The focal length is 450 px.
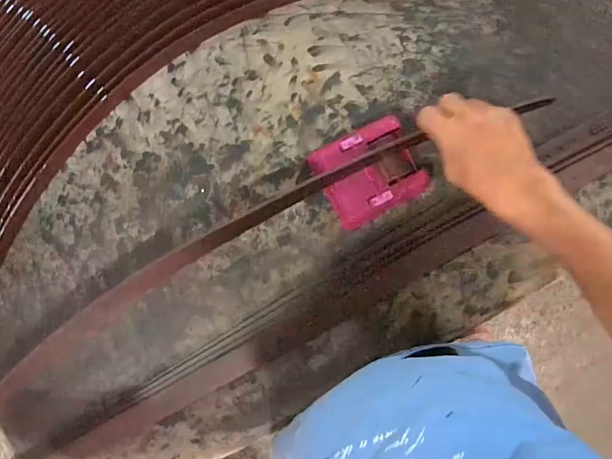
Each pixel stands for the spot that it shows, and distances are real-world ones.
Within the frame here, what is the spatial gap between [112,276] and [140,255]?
4.8 centimetres

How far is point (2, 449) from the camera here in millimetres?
548

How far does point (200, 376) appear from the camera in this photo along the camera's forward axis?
0.532m

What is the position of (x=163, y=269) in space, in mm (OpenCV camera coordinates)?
(-180, 45, 542)

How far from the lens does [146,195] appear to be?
54.7 centimetres

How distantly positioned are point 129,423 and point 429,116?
52.9 cm

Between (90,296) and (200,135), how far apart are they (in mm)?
256

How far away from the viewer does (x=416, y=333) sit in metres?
0.528

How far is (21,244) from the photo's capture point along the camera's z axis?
556 mm

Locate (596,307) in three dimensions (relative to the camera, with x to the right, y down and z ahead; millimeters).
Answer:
(244, 56, 314)

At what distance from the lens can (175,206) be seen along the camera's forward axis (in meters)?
0.543

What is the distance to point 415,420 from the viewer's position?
302 millimetres

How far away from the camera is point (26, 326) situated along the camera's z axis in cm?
54.9

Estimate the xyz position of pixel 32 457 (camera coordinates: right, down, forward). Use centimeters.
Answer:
(-45.2, 33.8, 54.8)

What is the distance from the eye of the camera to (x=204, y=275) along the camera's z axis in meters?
0.539
